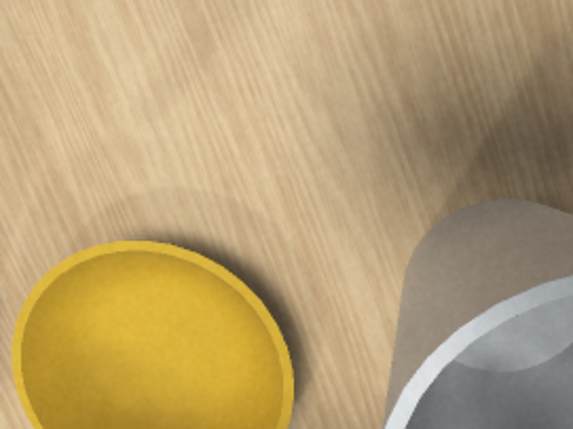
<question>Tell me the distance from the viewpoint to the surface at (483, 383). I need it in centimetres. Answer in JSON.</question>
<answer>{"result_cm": 19.6}</answer>
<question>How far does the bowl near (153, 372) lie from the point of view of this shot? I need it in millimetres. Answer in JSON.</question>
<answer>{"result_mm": 213}</answer>
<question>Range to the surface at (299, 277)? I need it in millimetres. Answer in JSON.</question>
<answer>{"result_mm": 205}</answer>
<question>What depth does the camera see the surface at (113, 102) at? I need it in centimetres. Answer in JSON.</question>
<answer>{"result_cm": 19.6}</answer>
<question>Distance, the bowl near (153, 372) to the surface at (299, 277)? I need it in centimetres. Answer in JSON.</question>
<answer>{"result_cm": 5.9}</answer>
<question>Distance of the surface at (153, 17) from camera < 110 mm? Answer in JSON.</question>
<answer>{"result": false}</answer>
